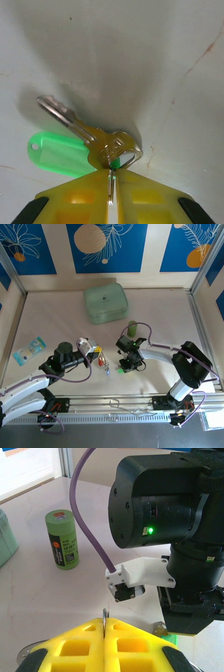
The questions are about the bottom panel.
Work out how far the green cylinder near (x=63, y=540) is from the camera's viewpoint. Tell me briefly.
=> It's roughly 316 mm from the lens.
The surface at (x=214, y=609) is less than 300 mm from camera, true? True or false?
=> true
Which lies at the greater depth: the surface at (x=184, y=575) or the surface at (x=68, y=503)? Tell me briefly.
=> It would be the surface at (x=68, y=503).
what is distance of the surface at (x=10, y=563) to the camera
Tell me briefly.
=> Depth: 370 mm.
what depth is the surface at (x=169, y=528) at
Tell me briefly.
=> Close to 140 mm.
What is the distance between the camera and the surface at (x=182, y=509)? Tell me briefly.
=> Estimated at 138 mm.
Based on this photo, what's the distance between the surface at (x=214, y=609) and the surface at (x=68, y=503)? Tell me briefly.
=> My estimate is 518 mm.
